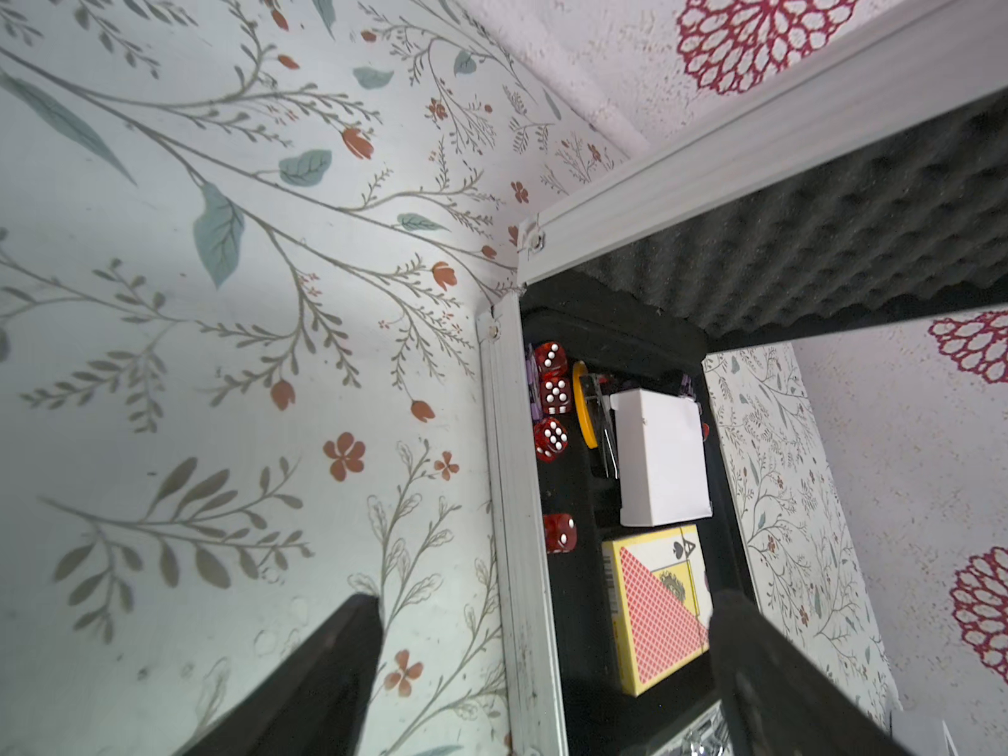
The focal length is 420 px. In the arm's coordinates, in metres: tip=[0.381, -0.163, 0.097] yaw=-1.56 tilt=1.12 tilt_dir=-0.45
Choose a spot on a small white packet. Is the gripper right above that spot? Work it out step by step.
Small white packet: pixel (661, 459)
Spot straight below the gripper: (385, 609)
Error right in the image ≈ 0.134 m
Error up in the image ≈ 0.072 m
Image right, in the arm's axes = (cos(yaw), sin(yaw)) = (cos(-1.56), sin(-1.56)) = (0.011, -1.000)
Image up, in the arm's axes = (-sin(yaw), cos(yaw)) = (1.000, 0.011)
Move = error right × image right + error up × image up = 0.134 × (0.011, -1.000) + 0.072 × (1.000, 0.011) = (0.073, -0.133) m
Goal = tip + move = (0.381, -0.163) + (0.073, -0.133) = (0.454, -0.296) m
Distance to move = √(0.073² + (-0.133)²) = 0.152 m
Lined up (within 0.02 m)? 0.152 ≥ 0.02, so no
